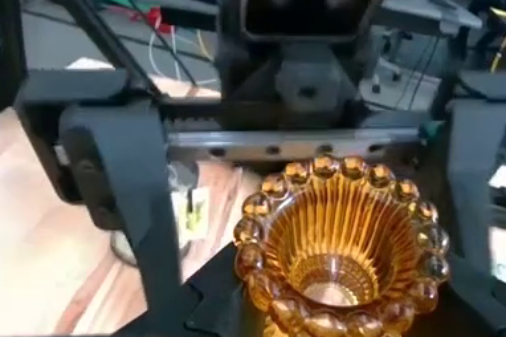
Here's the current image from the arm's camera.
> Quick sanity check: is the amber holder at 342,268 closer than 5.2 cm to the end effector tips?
Yep
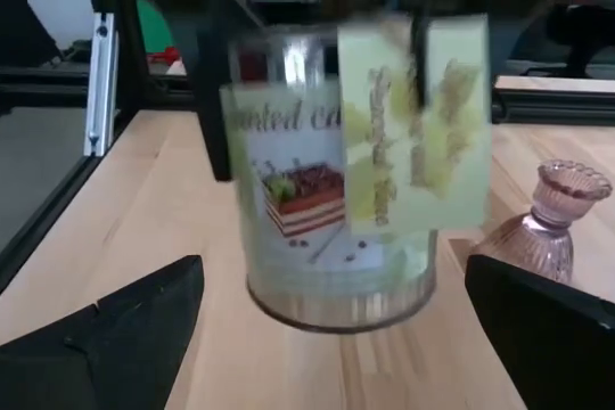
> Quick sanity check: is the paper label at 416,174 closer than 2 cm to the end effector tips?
Nope
